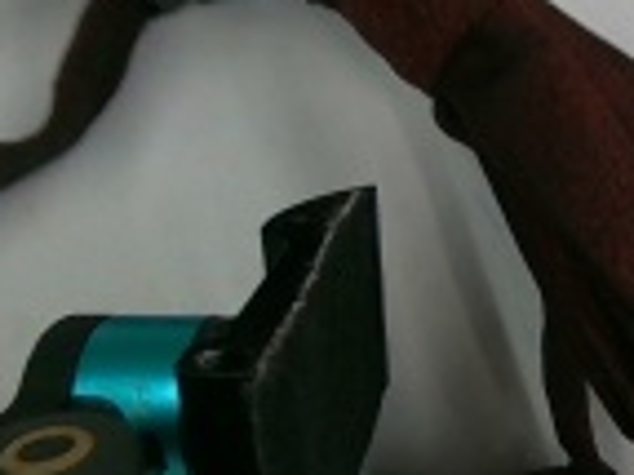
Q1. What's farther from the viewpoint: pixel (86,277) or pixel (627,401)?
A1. pixel (86,277)

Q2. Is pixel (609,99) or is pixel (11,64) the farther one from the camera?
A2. pixel (11,64)

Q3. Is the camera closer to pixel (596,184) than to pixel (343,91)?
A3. yes

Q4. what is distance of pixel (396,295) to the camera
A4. about 0.131m

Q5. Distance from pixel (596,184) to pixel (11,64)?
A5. about 0.083m

